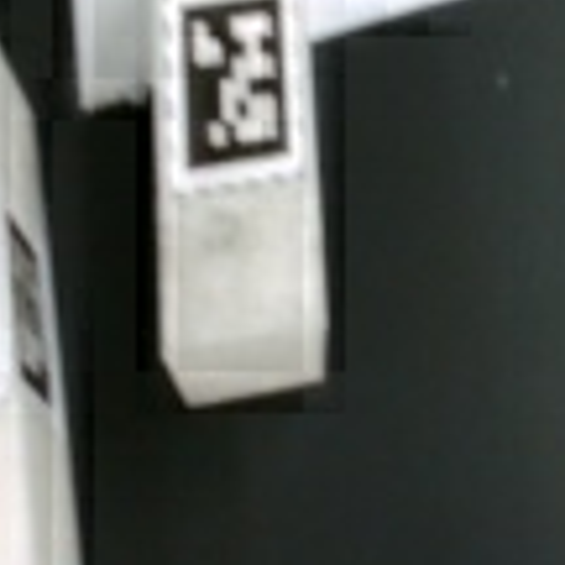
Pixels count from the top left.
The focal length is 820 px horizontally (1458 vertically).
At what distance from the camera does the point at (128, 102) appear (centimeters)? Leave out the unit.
19.8
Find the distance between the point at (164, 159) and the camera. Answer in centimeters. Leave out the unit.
16.4
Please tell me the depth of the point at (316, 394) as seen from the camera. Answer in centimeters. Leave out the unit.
18.6
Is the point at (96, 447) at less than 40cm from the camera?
yes
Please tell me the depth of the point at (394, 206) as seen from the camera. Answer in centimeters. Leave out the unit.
19.2
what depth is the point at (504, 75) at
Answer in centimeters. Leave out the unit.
19.5
